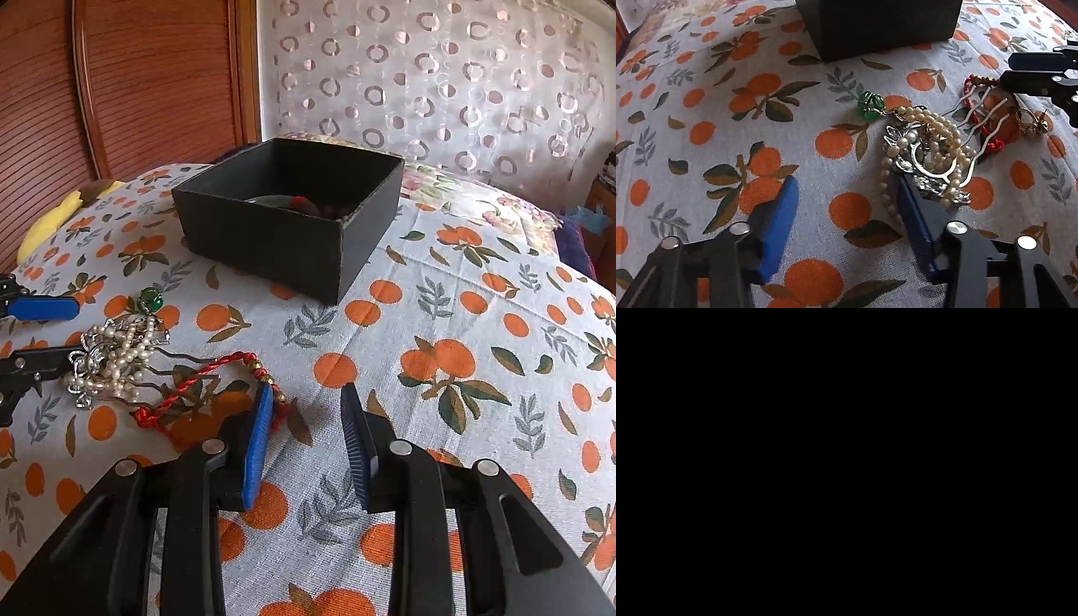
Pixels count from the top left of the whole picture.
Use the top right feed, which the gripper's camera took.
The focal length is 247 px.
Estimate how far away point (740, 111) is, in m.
0.161
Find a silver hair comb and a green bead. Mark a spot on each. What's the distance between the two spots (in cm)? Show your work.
Silver hair comb: pixel (930, 155), depth ≈ 12.3 cm
Green bead: pixel (870, 103), depth ≈ 15.5 cm
Gap across the image ≈ 4.0 cm
Depth gap = 15.5 - 12.3 = 3.2 cm
Distance = √(gap across the image² + depth gap²) = √(4.0² + 3.2²) = 5.1 cm
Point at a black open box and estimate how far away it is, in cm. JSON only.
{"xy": [877, 7], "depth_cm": 16.1}
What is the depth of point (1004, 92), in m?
0.169
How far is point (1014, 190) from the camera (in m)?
0.120
